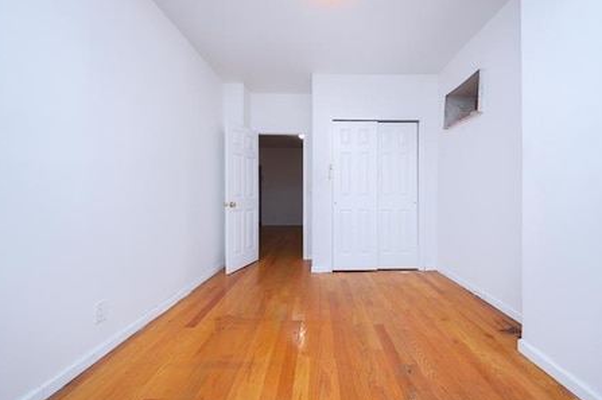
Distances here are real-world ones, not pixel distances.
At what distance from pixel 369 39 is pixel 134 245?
2.71 metres

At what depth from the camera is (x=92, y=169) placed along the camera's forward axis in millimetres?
1727

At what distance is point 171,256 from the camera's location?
260cm

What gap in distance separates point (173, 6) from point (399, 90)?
2.51 meters

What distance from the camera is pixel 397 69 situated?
319 centimetres

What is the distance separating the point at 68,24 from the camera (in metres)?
1.58

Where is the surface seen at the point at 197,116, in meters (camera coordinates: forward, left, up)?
(3.13, 1.08, 0.92)

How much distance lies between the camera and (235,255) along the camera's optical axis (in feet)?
11.8

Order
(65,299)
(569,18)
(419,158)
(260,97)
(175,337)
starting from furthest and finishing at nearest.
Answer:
(260,97), (419,158), (175,337), (65,299), (569,18)

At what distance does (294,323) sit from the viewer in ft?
6.80

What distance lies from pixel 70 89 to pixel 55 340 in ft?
4.22

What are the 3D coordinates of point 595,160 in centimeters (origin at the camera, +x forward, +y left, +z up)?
(107, -133, 18)

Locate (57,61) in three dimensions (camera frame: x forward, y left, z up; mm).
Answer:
(1518, 1194, 698)

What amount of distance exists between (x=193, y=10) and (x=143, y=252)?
2.00 m

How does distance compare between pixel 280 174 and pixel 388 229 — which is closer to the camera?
pixel 388 229

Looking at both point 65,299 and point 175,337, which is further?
point 175,337

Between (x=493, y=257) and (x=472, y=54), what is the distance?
196 cm

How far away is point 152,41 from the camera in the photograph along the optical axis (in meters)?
2.31

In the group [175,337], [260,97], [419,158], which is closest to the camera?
[175,337]

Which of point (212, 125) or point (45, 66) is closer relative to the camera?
point (45, 66)

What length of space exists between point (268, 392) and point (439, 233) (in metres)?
2.73

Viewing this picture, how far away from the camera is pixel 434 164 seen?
330 centimetres

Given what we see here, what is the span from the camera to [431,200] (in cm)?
331
